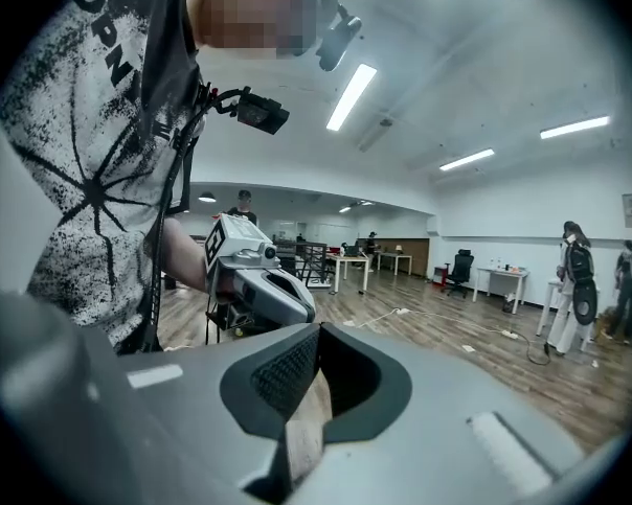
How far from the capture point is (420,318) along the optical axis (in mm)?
2193

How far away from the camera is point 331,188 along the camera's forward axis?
11.757 feet

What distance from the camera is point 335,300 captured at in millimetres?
3197

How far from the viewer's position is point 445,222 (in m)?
3.982

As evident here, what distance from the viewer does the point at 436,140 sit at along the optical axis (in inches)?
95.34

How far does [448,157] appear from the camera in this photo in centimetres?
279.0

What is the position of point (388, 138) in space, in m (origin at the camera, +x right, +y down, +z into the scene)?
(1.589, -2.508, 2.816)

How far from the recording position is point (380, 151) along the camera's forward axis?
3.316m

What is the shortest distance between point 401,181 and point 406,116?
2095 millimetres

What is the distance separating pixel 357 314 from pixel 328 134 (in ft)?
12.653

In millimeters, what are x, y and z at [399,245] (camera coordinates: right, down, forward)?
(3363, -281, 5942)

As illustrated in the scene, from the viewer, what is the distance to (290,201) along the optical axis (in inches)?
205.71

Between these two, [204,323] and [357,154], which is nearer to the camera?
[204,323]

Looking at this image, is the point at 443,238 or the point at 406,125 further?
the point at 443,238

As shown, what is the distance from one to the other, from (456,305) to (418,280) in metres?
2.416

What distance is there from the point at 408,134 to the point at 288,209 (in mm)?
4078

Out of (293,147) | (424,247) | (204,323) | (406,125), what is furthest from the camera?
(424,247)

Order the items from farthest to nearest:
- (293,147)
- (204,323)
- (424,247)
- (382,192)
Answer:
1. (424,247)
2. (382,192)
3. (293,147)
4. (204,323)

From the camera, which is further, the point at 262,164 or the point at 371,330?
the point at 262,164

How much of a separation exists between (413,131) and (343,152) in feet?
5.594

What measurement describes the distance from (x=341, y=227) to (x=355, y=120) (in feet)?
11.750

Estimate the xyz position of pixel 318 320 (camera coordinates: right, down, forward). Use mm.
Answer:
(35, 1030, 2301)

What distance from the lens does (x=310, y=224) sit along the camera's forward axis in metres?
5.461
